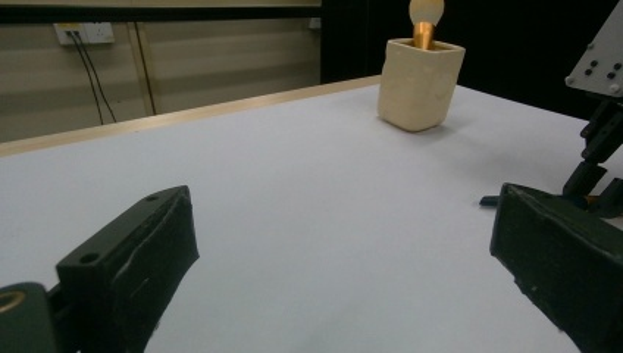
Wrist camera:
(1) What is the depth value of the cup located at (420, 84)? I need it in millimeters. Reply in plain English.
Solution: In camera coordinates, the cup located at (420, 84) has a depth of 400 mm.
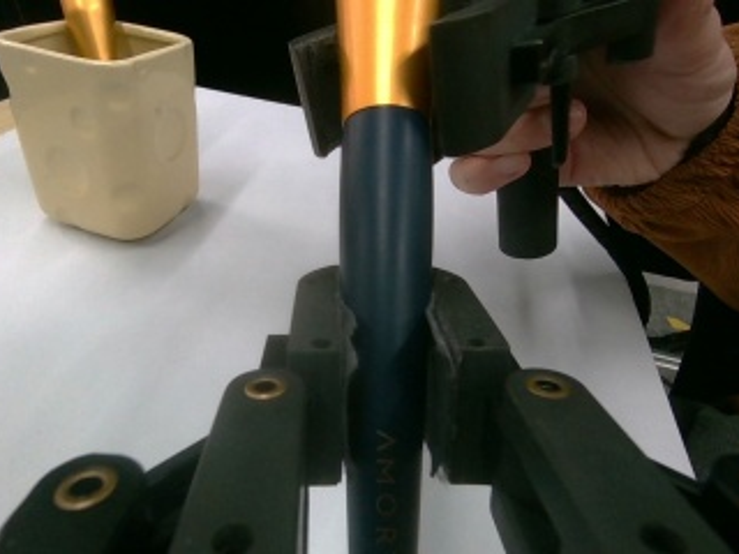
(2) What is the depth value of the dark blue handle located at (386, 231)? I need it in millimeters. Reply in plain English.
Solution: In camera coordinates, the dark blue handle located at (386, 231) has a depth of 80 mm.
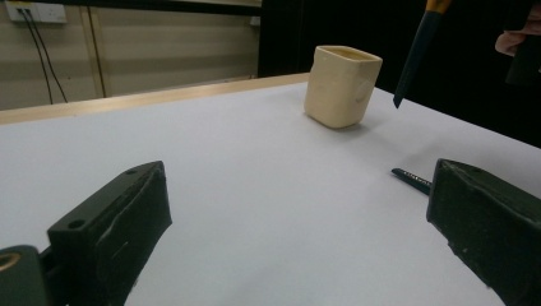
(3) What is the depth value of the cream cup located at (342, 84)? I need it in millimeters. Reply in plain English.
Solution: In camera coordinates, the cream cup located at (342, 84) has a depth of 389 mm.
